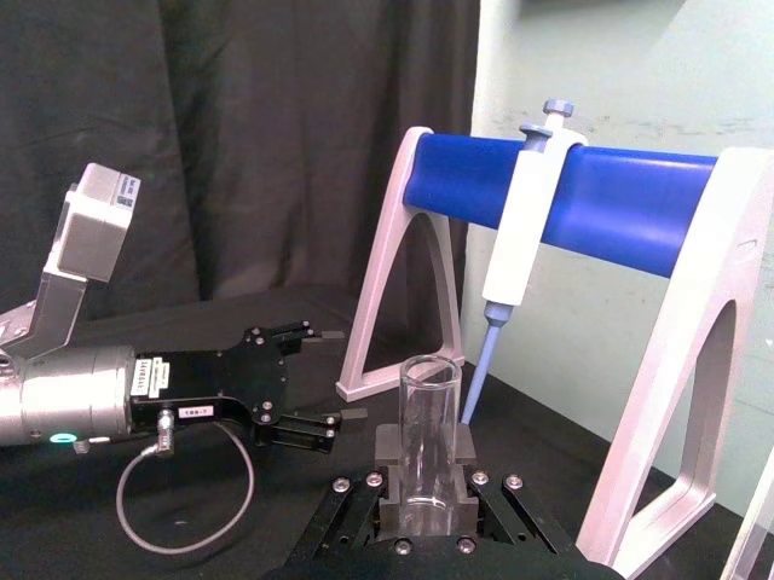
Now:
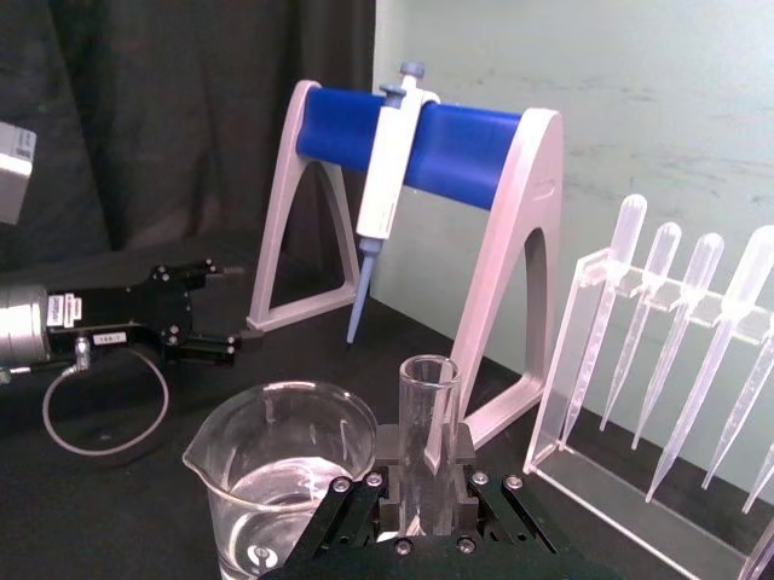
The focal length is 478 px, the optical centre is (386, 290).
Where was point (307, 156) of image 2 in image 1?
[414, 207]
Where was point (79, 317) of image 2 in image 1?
[165, 385]
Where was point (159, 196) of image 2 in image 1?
[249, 247]
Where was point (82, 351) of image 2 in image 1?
[165, 427]
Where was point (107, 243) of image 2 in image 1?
[196, 292]
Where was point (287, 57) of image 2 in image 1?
[384, 109]
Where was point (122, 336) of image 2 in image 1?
[209, 410]
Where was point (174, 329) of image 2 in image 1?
[267, 405]
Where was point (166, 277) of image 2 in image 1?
[260, 340]
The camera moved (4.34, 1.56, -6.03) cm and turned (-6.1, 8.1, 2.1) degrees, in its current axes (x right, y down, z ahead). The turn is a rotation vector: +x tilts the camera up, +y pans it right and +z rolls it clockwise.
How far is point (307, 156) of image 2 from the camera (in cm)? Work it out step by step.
Match in image 1: (414, 207)
Lens distortion: small
With the camera's turn undone = (414, 207) rotated by (6.1, -8.1, -2.1) degrees = (342, 153)
Disparity in x = 342 - 307 = 35 px
Pixels from centre = 342 - 386 = -44 px
Depth = (focal length * move right - pixels from centre * move ahead) / disparity = (478 * 4.34 - (-44) * (-6.03)) / 35 = (2074.52 - 265.32) / 35 = 1809.2 / 35 = 51.7 cm
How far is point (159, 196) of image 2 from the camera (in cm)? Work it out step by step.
Match in image 1: (249, 247)
Lens distortion: small
With the camera's turn undone = (249, 247) rotated by (6.1, -8.1, -2.1) degrees = (167, 198)
Disparity in x = 167 - 159 = 8 px, too small to triangulate
Depth by eye ~ 76.9 cm
